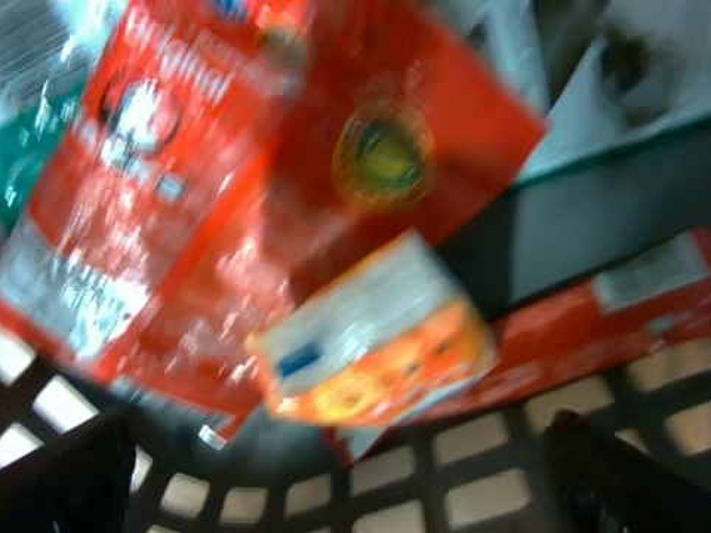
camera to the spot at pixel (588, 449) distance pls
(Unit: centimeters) Around 8cm.
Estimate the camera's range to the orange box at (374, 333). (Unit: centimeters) I'd estimate 11cm.
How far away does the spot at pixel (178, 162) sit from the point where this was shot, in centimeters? 11cm from the camera.
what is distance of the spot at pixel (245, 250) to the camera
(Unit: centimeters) About 13cm.
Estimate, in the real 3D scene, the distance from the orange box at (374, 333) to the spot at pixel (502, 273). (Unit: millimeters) Looks like 75mm.
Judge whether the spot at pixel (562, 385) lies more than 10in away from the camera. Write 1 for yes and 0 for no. 0
